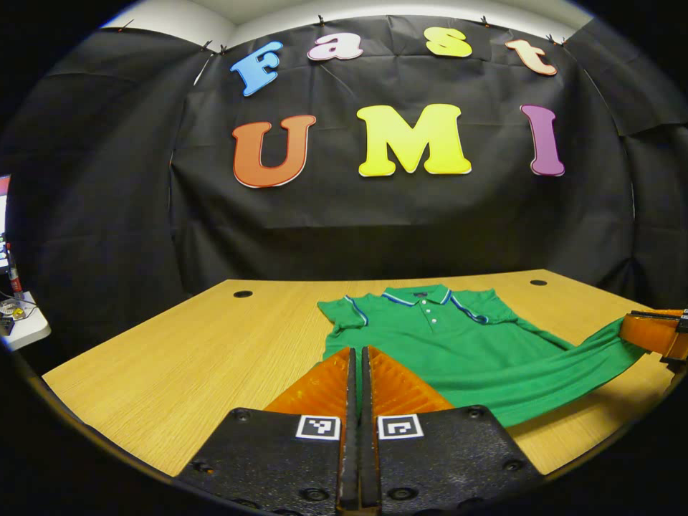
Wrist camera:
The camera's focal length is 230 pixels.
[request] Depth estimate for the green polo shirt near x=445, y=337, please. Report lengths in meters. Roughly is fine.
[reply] 0.30m
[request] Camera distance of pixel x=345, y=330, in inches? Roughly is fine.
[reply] 14in
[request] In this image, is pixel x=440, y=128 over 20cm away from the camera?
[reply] yes
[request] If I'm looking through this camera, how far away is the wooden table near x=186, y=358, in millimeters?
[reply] 267mm
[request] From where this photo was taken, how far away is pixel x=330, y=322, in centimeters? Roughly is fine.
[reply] 40cm
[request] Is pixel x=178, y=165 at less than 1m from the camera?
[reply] yes
